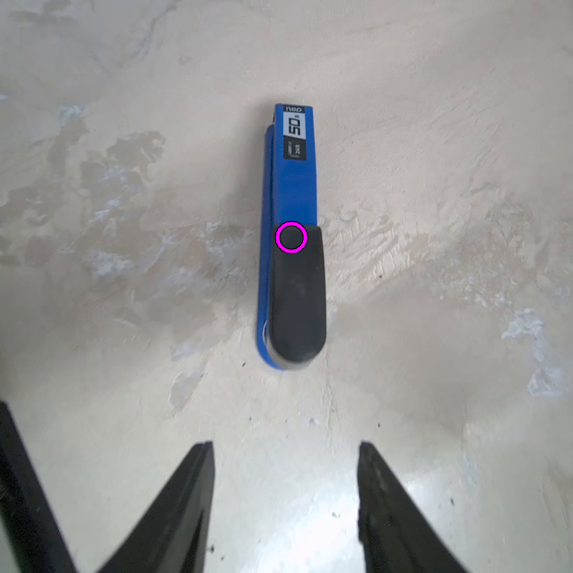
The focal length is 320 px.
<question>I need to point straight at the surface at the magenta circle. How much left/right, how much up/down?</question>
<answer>0.3 inches right, 1.3 inches up</answer>
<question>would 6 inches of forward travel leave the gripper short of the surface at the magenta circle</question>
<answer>Nope</answer>
